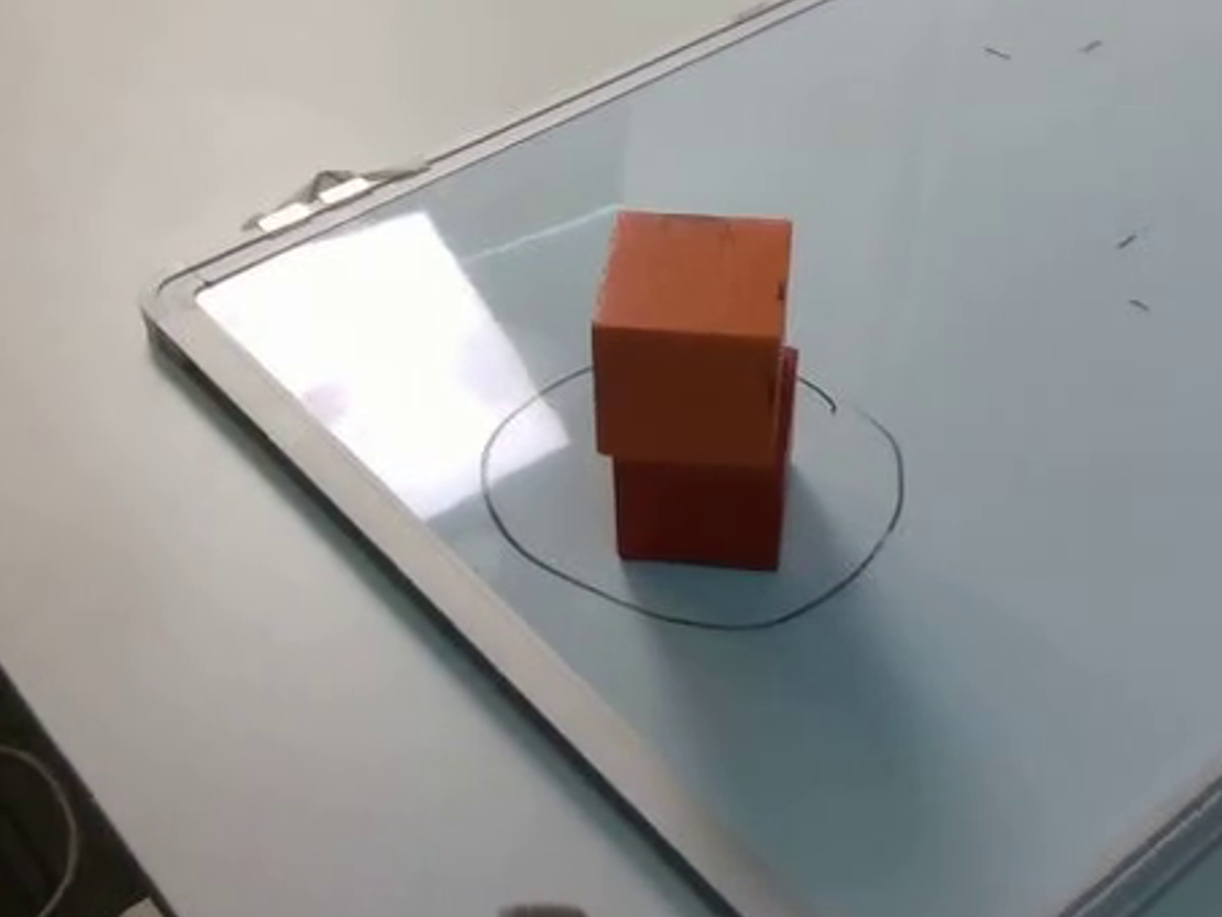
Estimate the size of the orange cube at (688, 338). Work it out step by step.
Real size ≈ 6.8 cm
Endpoints: (681, 464), (696, 218)
Apparent size = √((696 - 681)² + (464 - 218)²) = 246 px
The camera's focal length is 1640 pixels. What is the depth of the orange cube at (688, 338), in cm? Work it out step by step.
Distance from the camera = focal length × real size / apparent size = 1640 × 6.8 / 246 = 45.3 cm
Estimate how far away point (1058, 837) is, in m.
0.449
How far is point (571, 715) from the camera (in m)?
0.475
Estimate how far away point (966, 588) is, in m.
0.507
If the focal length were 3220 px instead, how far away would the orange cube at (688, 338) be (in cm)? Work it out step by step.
Distance from the camera = focal length × real size / apparent size = 3220 × 6.8 / 246 = 89.0 cm
